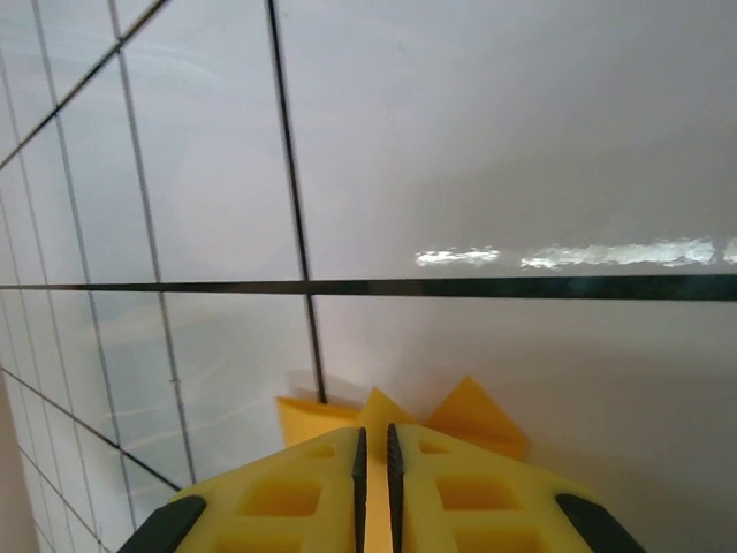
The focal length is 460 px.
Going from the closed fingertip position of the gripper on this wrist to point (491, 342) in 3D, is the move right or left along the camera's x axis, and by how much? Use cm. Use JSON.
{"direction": "right", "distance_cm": 2.2}

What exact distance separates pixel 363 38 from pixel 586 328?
76 mm

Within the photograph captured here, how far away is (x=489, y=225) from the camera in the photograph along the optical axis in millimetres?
86

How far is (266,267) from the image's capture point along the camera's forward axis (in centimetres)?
13.8

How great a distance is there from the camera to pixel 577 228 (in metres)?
0.076

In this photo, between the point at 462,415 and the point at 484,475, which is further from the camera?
the point at 462,415

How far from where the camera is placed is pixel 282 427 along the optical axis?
0.143 meters

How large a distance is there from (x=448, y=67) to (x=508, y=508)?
0.254 ft

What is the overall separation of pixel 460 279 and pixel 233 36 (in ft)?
0.324

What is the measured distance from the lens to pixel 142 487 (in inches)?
10.10

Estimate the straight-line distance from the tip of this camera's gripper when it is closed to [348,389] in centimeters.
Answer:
3.0

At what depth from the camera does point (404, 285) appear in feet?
0.338

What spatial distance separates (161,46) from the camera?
15.9 centimetres

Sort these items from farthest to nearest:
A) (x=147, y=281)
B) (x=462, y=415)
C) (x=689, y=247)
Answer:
(x=147, y=281) → (x=462, y=415) → (x=689, y=247)

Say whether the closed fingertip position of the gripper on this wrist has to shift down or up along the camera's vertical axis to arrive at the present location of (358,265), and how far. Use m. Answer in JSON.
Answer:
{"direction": "up", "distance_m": 0.038}

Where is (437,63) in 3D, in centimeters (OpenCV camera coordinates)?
(1.3, -4.2, 8.8)

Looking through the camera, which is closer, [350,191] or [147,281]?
[350,191]

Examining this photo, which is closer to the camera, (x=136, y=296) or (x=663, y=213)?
(x=663, y=213)

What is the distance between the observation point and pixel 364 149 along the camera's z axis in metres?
0.104

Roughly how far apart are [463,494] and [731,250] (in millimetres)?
53

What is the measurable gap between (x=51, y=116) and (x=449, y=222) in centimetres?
27.3

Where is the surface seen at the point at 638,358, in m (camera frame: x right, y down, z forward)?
(0.044, 0.012, 0.073)

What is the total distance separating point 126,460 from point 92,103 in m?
0.199

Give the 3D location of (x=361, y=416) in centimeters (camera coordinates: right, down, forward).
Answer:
(-0.2, 3.4, 11.6)

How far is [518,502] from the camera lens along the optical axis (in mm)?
63

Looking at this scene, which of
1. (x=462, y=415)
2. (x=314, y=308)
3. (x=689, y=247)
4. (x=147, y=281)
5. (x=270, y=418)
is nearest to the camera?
(x=689, y=247)

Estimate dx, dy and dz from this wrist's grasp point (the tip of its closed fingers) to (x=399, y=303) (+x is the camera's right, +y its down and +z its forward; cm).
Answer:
(0.5, -2.9, 1.2)
